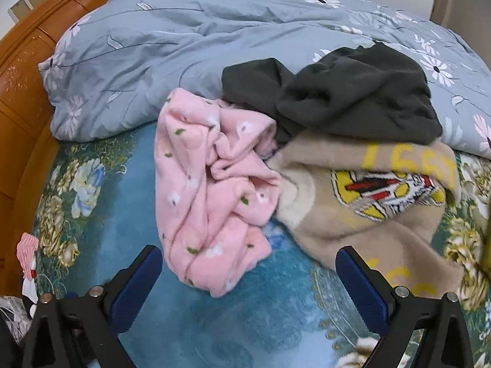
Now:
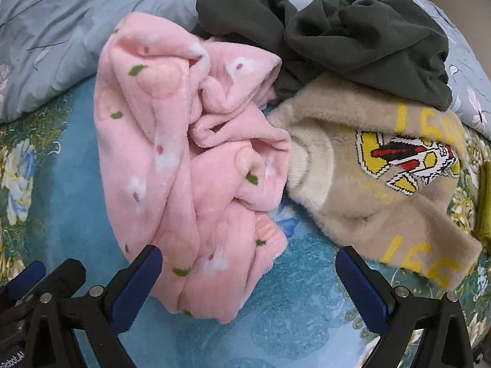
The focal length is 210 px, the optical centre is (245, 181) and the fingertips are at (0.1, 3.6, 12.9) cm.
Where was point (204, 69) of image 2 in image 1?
[215, 133]
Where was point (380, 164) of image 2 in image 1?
[353, 196]
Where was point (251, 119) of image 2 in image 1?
[248, 163]
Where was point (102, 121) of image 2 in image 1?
[159, 157]
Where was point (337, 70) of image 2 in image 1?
[307, 125]
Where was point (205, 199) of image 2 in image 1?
[214, 210]
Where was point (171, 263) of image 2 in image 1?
[187, 244]
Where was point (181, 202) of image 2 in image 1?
[198, 208]
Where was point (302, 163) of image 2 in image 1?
[292, 195]
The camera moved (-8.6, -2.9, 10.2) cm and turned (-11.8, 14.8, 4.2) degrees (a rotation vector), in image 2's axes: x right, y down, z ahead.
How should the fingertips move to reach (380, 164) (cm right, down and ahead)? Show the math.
Same point in image 1: (353, 196)
Lens distortion: too large to triangulate
Depth by eye ≈ 21.4 cm
Right of the camera ≈ 16.2 cm
Down from the camera ≈ -2.0 cm
From the fingertips = (right, down, depth) − fingertips = (16.2, -2.0, 21.4) − (0.1, 3.6, 12.9) = (16.1, -5.6, 8.5) cm
Between the fingers? no
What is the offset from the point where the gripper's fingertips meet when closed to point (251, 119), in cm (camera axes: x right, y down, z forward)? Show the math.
Same point in image 1: (248, 163)
Lens distortion: small
With the camera's turn undone = (248, 163) rotated by (11.8, -14.8, -4.2) degrees = (188, 118)
Shift in x = 188 − 251 = -63 px
Pixels from centre = 188 − 245 = -57 px
Depth = (focal length × move right − pixels from centre × move ahead) ÷ shift = (210 × (-8.6) − (-57) × 10.2) ÷ (-63) = (-1806 − (-581.4)) ÷ (-63) = -1224.6 ÷ (-63) = 19.4 cm
Right of the camera ≈ 0.6 cm
Down from the camera ≈ -6.0 cm
From the fingertips = (right, down, depth) − fingertips = (0.6, -6.0, 19.4) − (0.1, 3.6, 12.9) = (0.5, -9.6, 6.5) cm
Between the fingers? no
